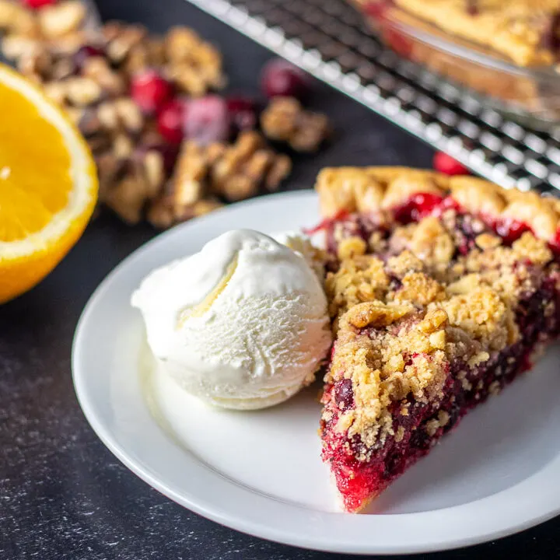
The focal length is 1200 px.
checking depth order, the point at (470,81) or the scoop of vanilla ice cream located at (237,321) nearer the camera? the scoop of vanilla ice cream located at (237,321)
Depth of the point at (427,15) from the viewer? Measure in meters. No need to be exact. about 0.49 meters
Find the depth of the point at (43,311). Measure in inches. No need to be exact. about 17 inches
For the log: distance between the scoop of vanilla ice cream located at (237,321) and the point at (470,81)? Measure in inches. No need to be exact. about 7 inches
